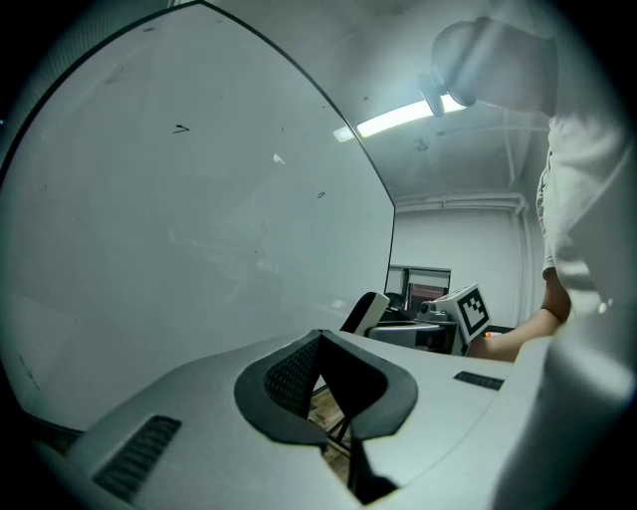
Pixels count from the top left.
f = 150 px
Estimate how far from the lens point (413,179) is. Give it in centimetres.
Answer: roughly 209.6 centimetres
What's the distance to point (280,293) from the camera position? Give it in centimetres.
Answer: roughly 27.6 centimetres
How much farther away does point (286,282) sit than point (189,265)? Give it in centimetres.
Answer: roughly 12.3 centimetres
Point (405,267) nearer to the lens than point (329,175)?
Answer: no
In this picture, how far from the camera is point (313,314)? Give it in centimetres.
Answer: roughly 34.9 centimetres
